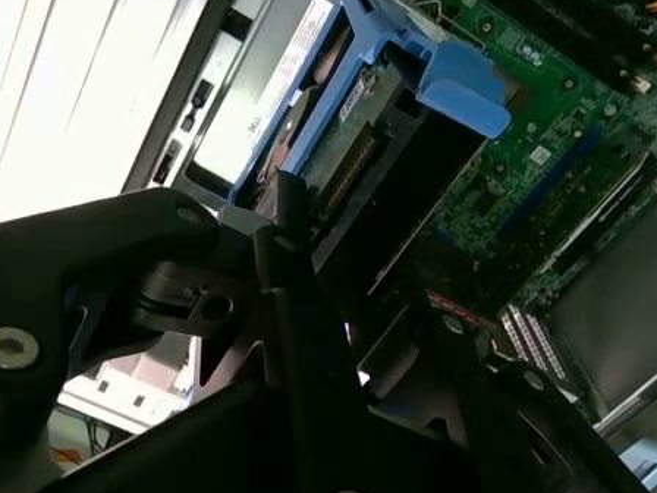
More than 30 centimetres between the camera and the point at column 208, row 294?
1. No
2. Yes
1.
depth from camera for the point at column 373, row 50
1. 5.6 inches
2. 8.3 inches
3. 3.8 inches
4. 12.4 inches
1.
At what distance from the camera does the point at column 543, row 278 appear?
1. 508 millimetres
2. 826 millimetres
1.
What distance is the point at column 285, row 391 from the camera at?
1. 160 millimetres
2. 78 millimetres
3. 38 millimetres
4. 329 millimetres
2.
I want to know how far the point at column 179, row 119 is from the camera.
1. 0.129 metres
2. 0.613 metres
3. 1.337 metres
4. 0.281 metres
4.
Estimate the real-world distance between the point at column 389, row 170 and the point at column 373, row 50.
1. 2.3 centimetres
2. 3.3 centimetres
2.
